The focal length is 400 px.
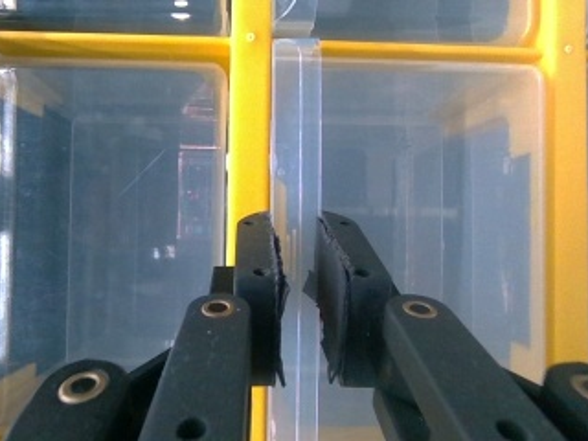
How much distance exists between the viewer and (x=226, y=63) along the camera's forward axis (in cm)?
12.1

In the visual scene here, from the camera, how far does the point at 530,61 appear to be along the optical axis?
0.424 feet

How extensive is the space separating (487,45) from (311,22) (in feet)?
0.189

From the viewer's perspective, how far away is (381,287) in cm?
7.6

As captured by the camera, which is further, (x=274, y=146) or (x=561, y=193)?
(x=561, y=193)

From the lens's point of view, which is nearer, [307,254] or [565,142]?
[307,254]

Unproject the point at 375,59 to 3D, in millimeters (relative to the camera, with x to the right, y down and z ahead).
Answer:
(21, -42, 106)

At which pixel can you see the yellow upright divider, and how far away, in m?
(248, 118), 0.105 m

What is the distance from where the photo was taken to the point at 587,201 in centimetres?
12.5

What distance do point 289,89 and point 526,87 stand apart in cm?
8.0

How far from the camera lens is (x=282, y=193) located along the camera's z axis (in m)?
0.096

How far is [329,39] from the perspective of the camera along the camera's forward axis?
11.1 cm

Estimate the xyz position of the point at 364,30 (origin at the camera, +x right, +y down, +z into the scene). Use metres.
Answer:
(0.019, -0.052, 0.112)

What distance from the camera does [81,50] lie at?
4.50 inches

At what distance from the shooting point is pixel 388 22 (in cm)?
11.2

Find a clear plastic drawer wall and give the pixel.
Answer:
[296,138]

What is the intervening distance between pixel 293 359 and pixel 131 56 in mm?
98

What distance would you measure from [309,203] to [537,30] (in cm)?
9.6

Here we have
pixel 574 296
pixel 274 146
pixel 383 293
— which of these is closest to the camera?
pixel 383 293
